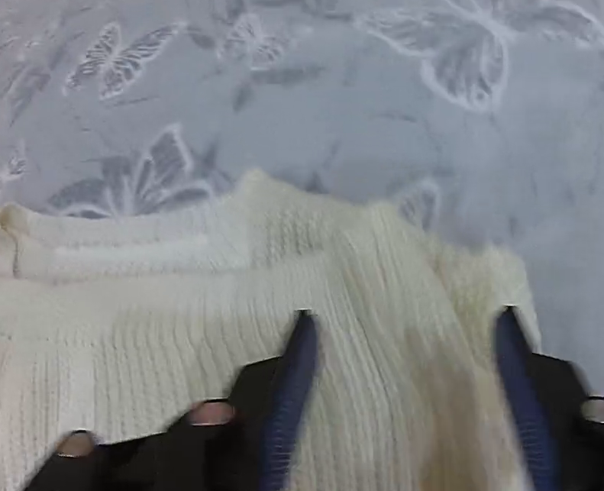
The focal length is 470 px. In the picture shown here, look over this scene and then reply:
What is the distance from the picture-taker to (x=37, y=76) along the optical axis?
0.45 m

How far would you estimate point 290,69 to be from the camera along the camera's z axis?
0.30 meters

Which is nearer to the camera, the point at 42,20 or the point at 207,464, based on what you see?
the point at 207,464

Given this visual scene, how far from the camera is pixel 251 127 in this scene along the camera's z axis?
285 mm

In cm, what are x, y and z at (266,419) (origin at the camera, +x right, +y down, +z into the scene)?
(-0.8, 3.2, 8.3)

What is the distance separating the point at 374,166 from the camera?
0.24 m

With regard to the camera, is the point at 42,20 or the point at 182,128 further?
the point at 42,20

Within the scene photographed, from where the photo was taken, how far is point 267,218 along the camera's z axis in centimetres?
22.9

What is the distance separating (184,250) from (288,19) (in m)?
0.21

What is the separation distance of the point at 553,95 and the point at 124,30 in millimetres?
401

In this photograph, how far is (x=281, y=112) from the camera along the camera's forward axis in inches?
11.17

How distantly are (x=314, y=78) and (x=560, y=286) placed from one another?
197 millimetres

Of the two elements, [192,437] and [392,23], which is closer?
[192,437]

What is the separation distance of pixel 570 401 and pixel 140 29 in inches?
18.18

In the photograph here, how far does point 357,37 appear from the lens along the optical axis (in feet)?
0.99

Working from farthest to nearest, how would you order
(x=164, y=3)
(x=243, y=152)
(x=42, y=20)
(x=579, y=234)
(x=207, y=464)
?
1. (x=42, y=20)
2. (x=164, y=3)
3. (x=243, y=152)
4. (x=579, y=234)
5. (x=207, y=464)

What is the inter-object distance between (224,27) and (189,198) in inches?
6.79

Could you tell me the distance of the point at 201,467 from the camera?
2.75 inches

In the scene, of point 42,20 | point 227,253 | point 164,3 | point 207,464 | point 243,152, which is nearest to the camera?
point 207,464

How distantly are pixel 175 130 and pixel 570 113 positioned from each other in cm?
24.7

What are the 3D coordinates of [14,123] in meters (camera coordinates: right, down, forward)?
(-0.302, -0.113, 0.410)

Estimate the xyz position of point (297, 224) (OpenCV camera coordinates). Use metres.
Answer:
(-0.002, -0.009, 0.221)

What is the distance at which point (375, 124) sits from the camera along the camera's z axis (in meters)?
0.26
